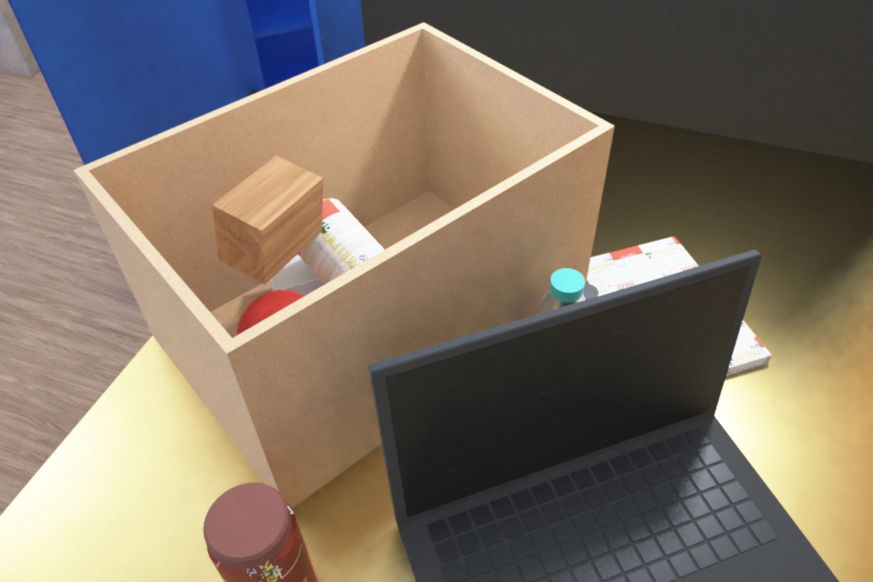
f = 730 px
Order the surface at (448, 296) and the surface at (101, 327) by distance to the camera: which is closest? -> surface at (448, 296)
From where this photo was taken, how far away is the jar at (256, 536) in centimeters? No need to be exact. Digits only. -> 47
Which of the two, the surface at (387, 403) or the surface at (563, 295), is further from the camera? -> surface at (563, 295)
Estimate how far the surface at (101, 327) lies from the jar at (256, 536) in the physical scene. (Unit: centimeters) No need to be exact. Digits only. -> 167
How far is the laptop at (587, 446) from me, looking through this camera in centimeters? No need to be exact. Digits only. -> 63
